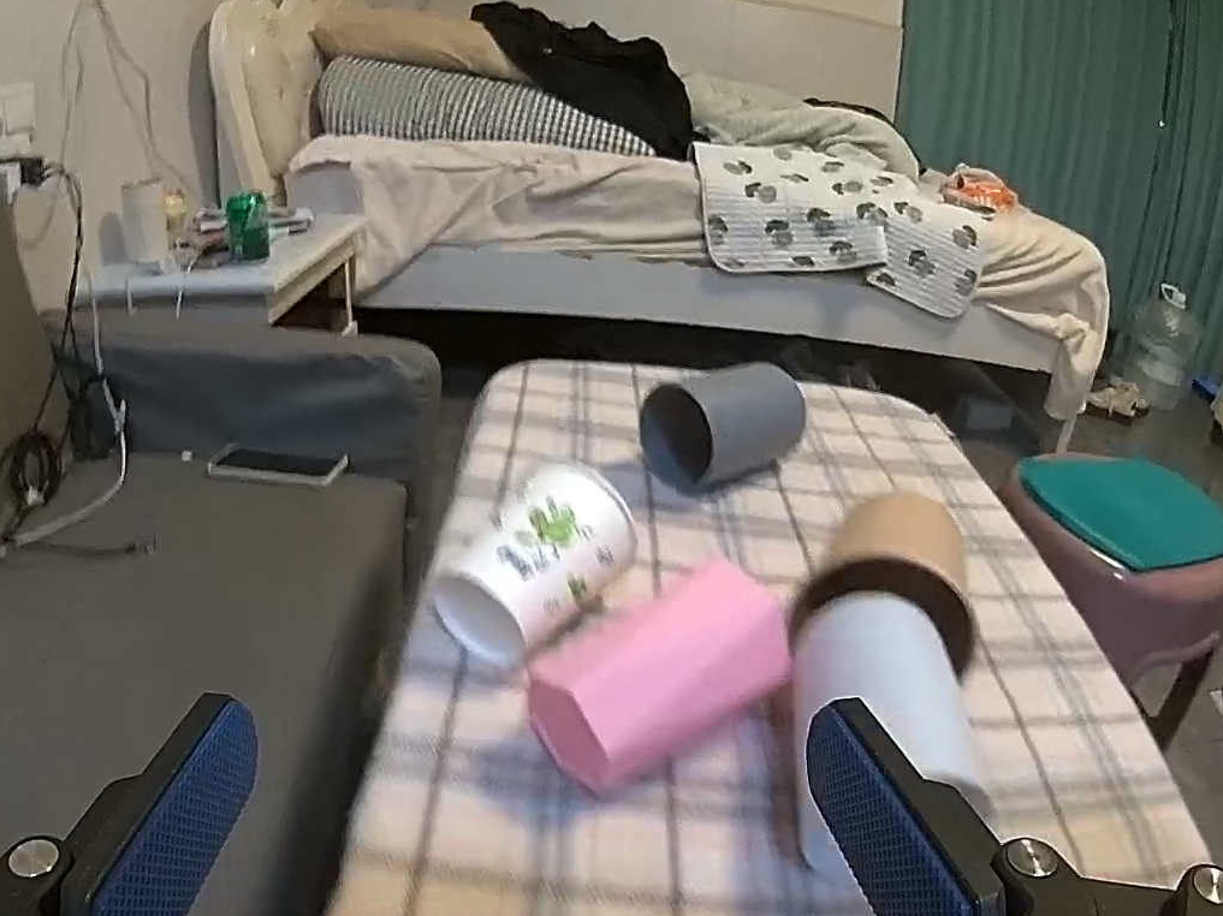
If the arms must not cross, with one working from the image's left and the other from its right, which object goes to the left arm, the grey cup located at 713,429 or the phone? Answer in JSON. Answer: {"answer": "the phone"}
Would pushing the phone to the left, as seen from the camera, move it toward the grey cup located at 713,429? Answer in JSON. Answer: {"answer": "no"}
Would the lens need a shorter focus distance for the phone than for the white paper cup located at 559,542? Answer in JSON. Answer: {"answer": "no"}
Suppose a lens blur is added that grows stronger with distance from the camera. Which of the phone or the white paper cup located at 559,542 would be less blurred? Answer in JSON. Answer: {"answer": "the white paper cup"}
